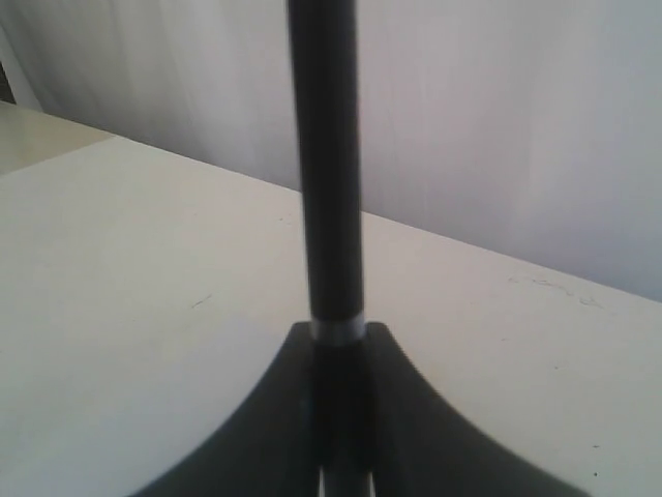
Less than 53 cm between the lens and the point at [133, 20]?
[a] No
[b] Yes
a
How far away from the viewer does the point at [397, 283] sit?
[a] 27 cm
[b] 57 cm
b
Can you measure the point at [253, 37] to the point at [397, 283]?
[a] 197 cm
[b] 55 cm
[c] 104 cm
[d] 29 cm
b
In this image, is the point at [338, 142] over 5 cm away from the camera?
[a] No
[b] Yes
b
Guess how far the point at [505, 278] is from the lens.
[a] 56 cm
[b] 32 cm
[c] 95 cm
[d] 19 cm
a
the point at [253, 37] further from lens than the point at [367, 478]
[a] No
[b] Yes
b
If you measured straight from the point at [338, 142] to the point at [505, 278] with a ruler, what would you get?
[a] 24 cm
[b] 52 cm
b
